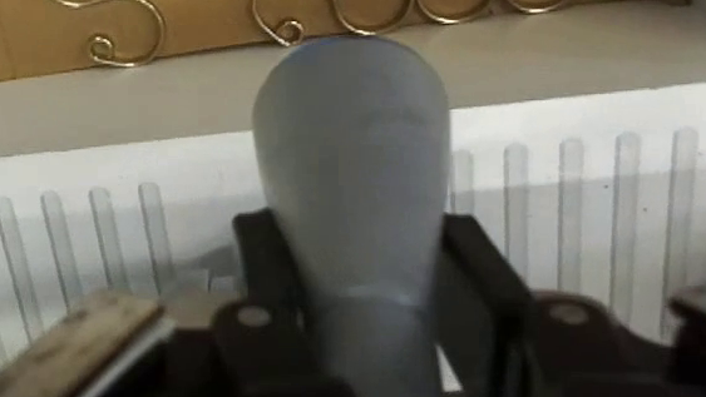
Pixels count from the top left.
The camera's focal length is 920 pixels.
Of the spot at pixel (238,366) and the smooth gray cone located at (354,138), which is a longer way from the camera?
The smooth gray cone located at (354,138).
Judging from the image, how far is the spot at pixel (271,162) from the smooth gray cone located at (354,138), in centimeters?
1.6 cm.
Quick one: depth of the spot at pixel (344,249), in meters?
0.149 m.
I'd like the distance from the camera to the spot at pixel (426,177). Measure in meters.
0.163 m.
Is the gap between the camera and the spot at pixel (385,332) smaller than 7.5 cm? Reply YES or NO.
NO.
